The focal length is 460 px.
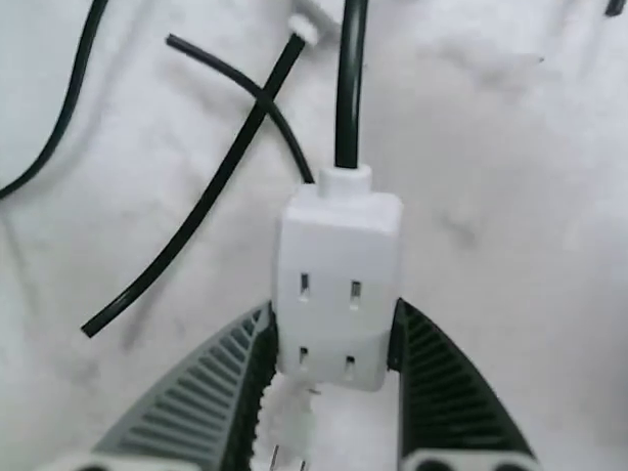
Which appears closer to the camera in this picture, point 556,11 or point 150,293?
point 556,11

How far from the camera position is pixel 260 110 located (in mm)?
142

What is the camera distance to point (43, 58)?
143mm

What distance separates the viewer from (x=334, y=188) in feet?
0.35

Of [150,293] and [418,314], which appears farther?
[150,293]

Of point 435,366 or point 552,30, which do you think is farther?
point 552,30

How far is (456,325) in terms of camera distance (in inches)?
6.48

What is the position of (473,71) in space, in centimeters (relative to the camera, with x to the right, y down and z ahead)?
(4.6, -4.8, 13.6)

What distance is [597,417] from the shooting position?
17.4 cm

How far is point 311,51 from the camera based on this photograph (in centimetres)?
13.7

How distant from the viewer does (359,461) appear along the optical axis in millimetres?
187

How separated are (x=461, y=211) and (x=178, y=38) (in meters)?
0.10

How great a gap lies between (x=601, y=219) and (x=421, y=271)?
0.191ft

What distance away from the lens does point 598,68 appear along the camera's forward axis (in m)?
0.13

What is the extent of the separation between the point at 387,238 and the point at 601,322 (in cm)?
10.4

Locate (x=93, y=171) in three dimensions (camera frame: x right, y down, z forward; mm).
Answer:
(-74, -21, 155)

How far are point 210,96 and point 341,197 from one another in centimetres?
6.3
